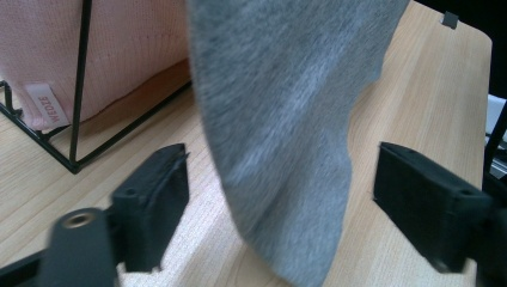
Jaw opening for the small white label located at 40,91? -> 0.5 inches
